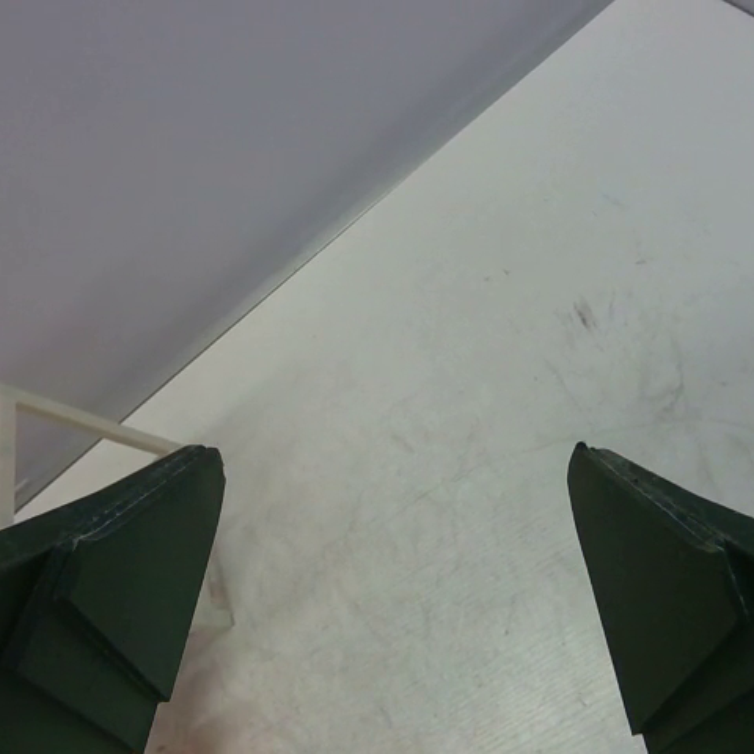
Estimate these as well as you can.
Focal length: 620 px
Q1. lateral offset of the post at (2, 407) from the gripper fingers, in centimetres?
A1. 29.0 cm left

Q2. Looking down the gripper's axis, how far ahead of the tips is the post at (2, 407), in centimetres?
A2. 19.4 cm

